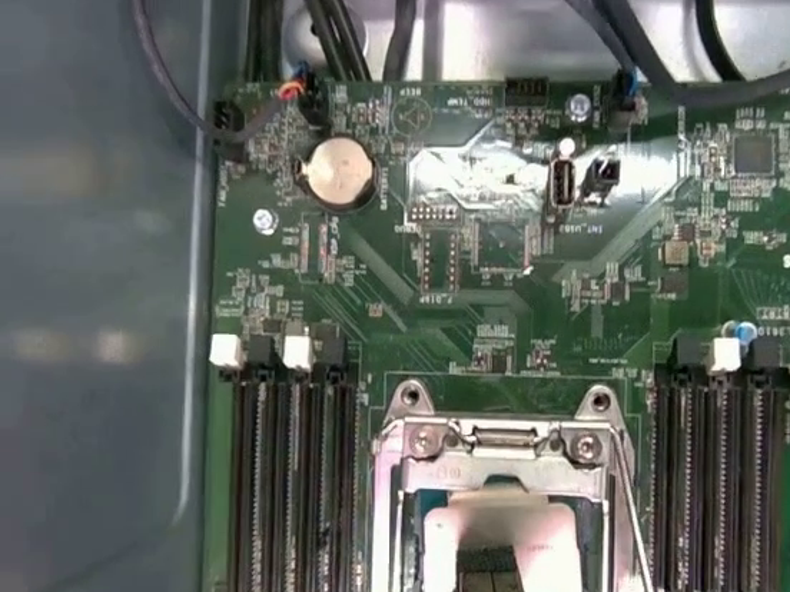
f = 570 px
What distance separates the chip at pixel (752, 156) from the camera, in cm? Around 17 cm.
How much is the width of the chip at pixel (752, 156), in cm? Around 1 cm.
